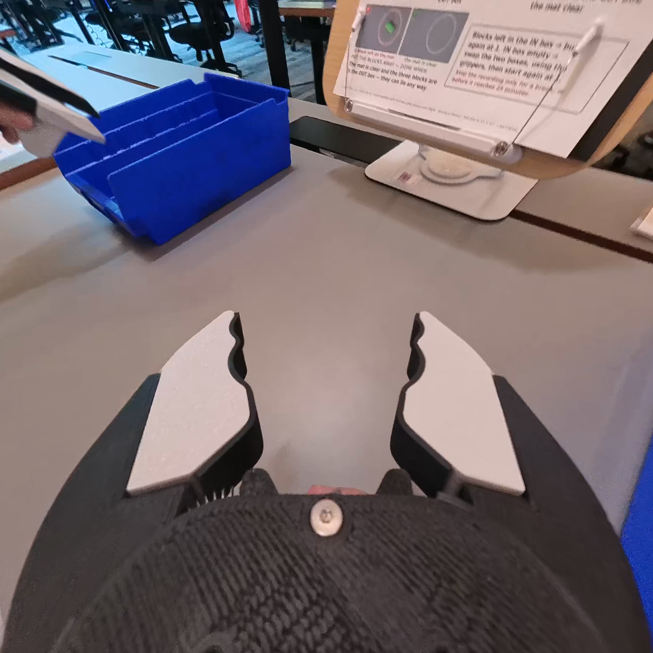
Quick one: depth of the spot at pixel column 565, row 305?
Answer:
27.5 cm.
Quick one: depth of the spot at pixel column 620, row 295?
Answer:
27.6 cm.
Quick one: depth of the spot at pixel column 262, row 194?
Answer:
43.7 cm.
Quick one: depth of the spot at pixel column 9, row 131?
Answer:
29.9 cm.
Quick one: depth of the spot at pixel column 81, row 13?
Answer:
360.1 cm.
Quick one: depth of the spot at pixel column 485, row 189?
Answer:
39.1 cm.
